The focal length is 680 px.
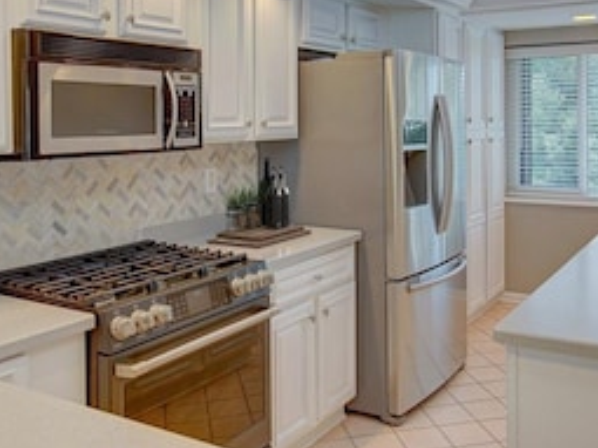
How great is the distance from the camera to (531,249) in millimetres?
5377

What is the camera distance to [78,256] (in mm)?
2728

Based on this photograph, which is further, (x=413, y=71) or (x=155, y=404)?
(x=413, y=71)

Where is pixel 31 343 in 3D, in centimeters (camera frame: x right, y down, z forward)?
(-71, 31, 196)

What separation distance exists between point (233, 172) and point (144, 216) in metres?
0.59

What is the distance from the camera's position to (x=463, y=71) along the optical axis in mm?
3953

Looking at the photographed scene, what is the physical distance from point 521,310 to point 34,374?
1435 millimetres

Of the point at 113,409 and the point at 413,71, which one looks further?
the point at 413,71

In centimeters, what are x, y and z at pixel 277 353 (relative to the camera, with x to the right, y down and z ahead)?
(-7, 51, 288)

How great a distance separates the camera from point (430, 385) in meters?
3.64

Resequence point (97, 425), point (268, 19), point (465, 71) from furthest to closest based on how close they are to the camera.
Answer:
point (465, 71) > point (268, 19) > point (97, 425)

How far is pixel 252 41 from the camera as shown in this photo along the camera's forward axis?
3.02m

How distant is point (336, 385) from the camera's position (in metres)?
3.29

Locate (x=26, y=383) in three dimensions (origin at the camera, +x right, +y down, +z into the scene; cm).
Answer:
(-72, 41, 198)

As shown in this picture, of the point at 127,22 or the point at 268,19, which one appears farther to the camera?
the point at 268,19

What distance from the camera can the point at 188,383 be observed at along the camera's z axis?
2.39m

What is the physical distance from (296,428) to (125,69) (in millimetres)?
1657

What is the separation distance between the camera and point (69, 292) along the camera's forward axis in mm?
2237

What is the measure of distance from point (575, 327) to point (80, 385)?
57.2 inches

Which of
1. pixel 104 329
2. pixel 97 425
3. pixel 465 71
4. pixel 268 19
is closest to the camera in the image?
pixel 97 425

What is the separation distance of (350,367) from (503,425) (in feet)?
2.55

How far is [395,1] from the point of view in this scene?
12.2ft

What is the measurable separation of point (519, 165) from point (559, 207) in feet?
1.56
